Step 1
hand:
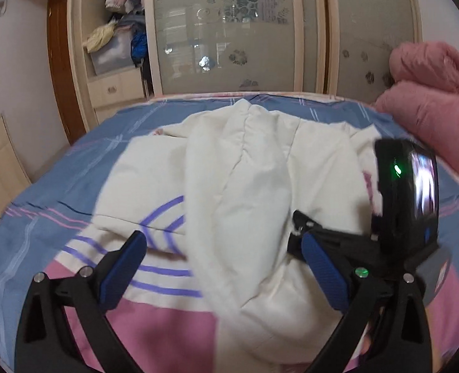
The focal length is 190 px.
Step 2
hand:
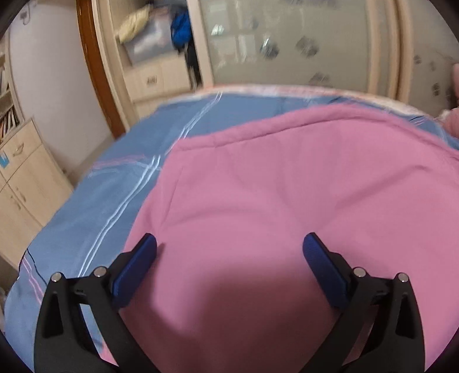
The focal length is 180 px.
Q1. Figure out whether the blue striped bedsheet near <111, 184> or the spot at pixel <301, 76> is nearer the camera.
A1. The blue striped bedsheet near <111, 184>.

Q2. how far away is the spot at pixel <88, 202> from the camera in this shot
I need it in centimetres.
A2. Around 23.8 centimeters.

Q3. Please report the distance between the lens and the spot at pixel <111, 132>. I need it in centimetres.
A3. Around 159.0 centimeters.

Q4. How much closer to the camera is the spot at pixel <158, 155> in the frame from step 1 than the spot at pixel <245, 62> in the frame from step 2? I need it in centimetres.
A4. 36.1 centimeters.

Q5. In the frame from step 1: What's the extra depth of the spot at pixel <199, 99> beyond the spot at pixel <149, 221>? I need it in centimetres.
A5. Around 55.7 centimeters.

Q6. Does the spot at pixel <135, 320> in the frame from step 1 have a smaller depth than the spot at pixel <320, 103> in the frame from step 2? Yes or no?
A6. Yes.

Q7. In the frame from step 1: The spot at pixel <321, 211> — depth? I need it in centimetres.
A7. Around 16.6 centimeters.

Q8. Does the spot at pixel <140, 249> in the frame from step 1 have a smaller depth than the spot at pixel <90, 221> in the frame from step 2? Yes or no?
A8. Yes.

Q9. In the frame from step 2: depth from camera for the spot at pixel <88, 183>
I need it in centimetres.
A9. Around 28.8 centimeters.

